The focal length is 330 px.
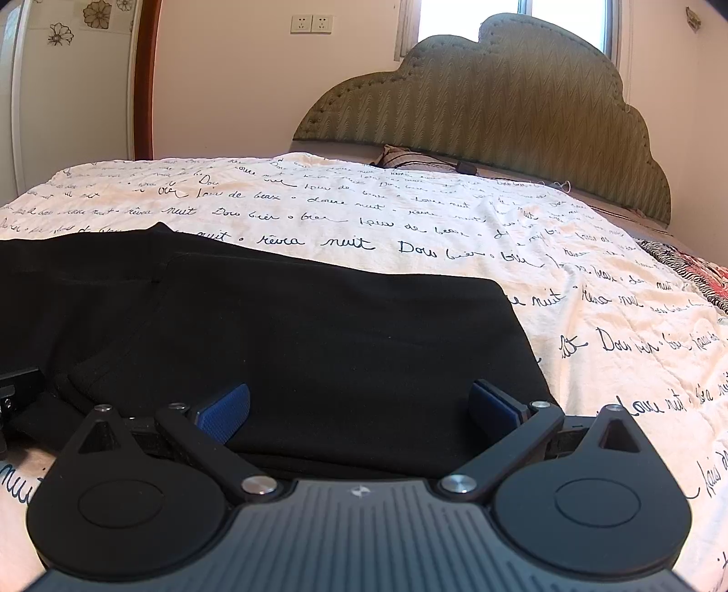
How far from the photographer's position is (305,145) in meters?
1.365

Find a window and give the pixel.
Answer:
[514, 9]

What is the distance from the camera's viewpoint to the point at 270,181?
1.567 feet

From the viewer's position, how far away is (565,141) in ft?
4.000

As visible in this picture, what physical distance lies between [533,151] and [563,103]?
295 millimetres

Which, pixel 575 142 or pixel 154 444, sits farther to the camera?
pixel 575 142

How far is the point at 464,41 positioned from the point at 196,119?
1253 millimetres

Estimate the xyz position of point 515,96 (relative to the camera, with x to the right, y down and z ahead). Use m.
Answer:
(0.684, -0.934, 1.152)

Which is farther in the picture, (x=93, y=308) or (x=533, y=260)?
(x=533, y=260)

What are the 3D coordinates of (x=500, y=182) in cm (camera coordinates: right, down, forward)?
(33.3, -30.1, 71.1)

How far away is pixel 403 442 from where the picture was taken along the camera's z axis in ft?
0.433

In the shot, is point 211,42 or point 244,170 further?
point 211,42

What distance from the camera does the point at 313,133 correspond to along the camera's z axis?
51.44 inches

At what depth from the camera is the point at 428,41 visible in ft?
3.541

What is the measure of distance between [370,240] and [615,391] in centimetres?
25.9

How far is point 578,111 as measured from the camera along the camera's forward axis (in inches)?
43.98

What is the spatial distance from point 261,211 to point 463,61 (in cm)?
130.8

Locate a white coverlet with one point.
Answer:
[409,218]

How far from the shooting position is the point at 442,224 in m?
0.401
